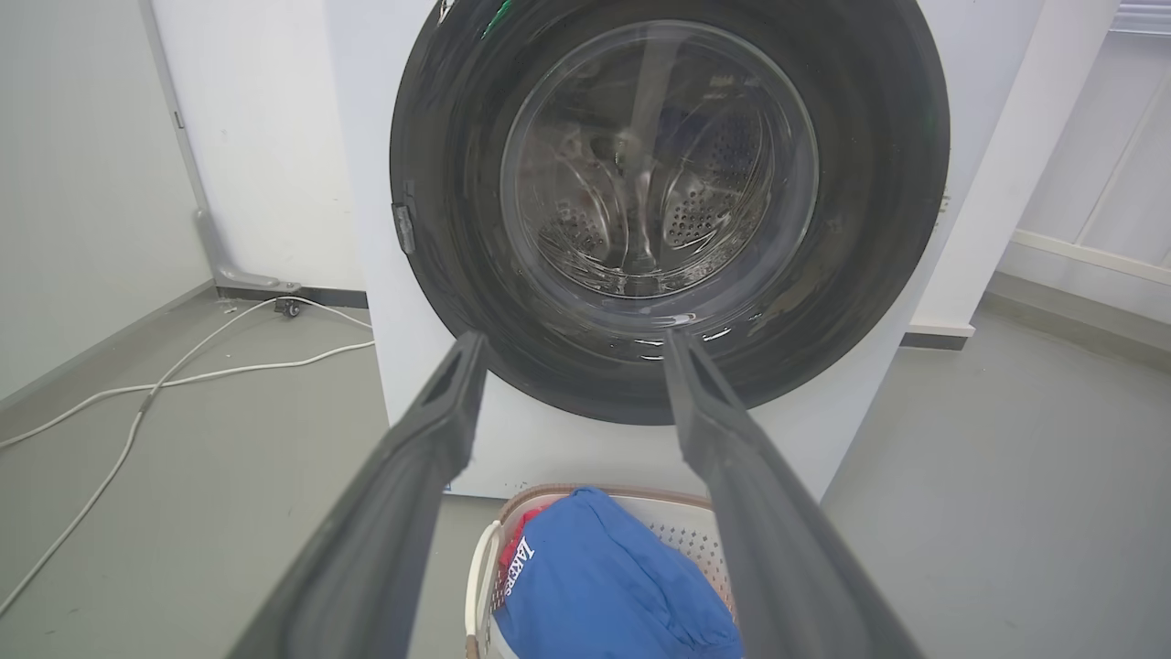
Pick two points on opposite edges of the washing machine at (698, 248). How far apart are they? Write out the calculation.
Physical size ≈ 59.5 cm
Endpoints: (360, 248), (940, 248)
Size in the image = 940 - 360 = 580 px
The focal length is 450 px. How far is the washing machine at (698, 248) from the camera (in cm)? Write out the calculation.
Depth = focal length × physical size / size in the image = 450 × 59.5 / 580 = 46.2 cm
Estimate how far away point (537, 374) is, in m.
0.499
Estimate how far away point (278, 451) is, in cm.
75.6
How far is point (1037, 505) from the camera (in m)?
0.732
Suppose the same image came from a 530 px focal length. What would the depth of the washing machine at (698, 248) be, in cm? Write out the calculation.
Depth = focal length × physical size / size in the image = 530 × 59.5 / 580 = 54.4 cm
